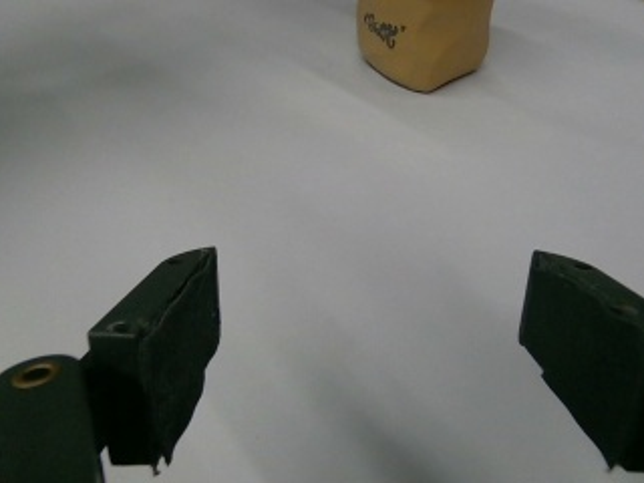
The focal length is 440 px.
From the viewpoint of this photo, pixel (592, 294) is 0.077 m away.
From the viewpoint of this photo, the cup at (425, 39) is 0.241 m away.
From the viewpoint of this photo, pixel (642, 180) is 0.203 m away.
From the viewpoint of this photo, pixel (411, 441) is 0.144 m away.
From the viewpoint of this photo, pixel (266, 51) is 0.324 m away.
From the viewpoint of this photo, pixel (365, 155) is 0.237 m away.
Along the camera's viewing axis, pixel (530, 101) is 0.250 m out.
distance from pixel (592, 294) to the cup at (425, 39) is roughly 0.205 m
